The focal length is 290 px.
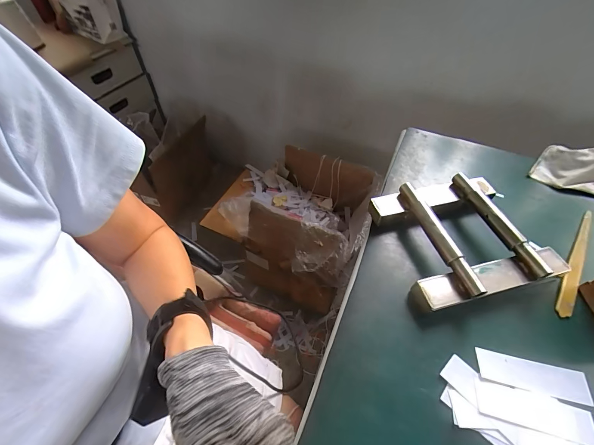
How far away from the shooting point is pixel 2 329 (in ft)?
0.513

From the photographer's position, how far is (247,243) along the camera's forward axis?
936 mm

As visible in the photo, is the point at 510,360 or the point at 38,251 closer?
the point at 38,251

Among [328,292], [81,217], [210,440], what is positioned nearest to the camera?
[210,440]

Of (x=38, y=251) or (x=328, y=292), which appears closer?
(x=38, y=251)

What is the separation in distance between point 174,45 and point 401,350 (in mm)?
1473

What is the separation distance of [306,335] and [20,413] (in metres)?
0.908

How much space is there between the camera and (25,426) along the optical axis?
0.584ft

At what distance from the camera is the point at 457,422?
0.279m

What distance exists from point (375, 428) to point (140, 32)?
1644mm

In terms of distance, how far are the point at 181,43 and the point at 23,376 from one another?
1.415 metres

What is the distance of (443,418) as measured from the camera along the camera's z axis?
28.2cm

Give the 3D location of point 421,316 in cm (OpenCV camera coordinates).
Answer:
(15.0, 11.3, 34.3)

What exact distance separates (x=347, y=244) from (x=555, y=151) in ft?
1.521

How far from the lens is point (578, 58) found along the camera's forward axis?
0.936 metres

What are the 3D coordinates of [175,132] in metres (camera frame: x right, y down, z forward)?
(-0.526, -0.390, 1.244)

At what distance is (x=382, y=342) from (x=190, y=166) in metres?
1.185

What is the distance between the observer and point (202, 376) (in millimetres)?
193

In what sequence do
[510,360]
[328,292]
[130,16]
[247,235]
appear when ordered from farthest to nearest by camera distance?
[130,16] > [328,292] > [247,235] > [510,360]

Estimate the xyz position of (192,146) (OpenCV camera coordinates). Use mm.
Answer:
(-462, -337, 1269)

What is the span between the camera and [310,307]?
104.9 centimetres

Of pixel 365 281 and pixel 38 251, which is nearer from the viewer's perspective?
pixel 38 251

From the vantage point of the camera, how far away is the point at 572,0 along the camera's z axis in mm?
784
